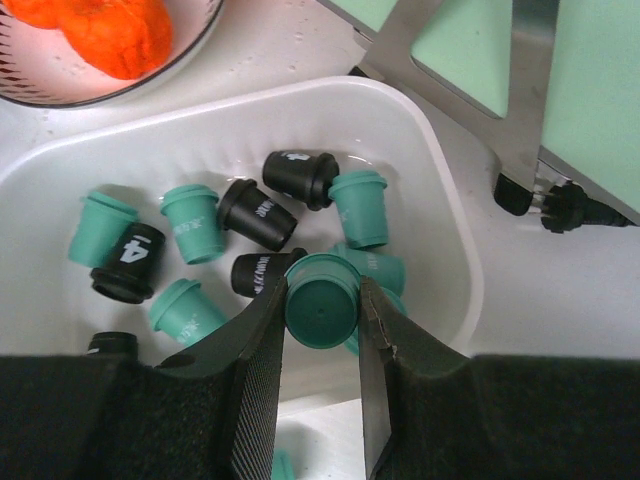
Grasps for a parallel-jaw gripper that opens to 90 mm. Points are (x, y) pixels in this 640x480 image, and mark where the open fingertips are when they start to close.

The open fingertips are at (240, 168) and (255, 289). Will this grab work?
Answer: No

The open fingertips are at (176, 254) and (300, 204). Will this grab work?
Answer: Yes

